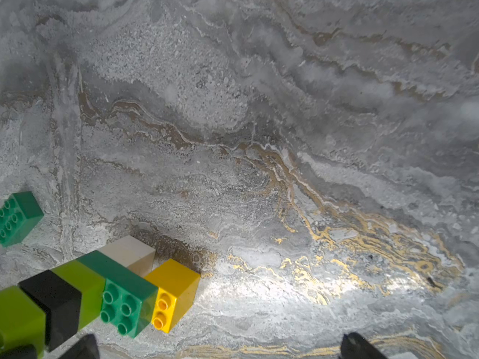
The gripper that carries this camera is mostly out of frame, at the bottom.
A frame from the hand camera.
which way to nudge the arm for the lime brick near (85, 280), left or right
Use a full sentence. For alignment with the lime brick near (85, 280), the direction of travel is left.
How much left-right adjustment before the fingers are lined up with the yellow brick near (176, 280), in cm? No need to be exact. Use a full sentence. To line the gripper up with the yellow brick near (176, 280), it needs to move 4 centimetres left.
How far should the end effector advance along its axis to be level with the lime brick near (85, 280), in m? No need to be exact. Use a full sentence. The remaining forward travel before the fingers are even with the lime brick near (85, 280) is 0.07 metres.
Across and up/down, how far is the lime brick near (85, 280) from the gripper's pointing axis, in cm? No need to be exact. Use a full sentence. Aligning the claw with the lime brick near (85, 280) in gripper coordinates takes 10 centimetres left and 3 centimetres down.
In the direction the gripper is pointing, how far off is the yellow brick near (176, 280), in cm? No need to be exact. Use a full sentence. The axial distance from the jaws to the yellow brick near (176, 280) is 9 centimetres.
